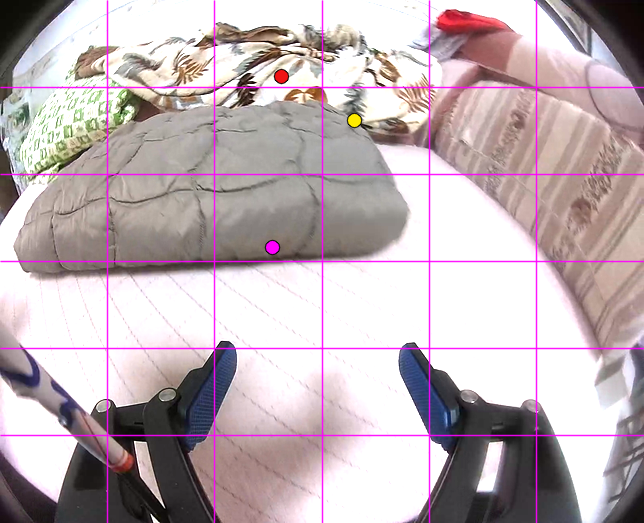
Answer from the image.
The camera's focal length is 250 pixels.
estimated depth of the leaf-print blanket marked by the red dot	45.0 cm
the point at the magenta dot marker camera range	22.4 cm
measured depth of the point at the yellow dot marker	50.7 cm
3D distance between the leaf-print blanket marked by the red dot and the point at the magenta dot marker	51.6 cm
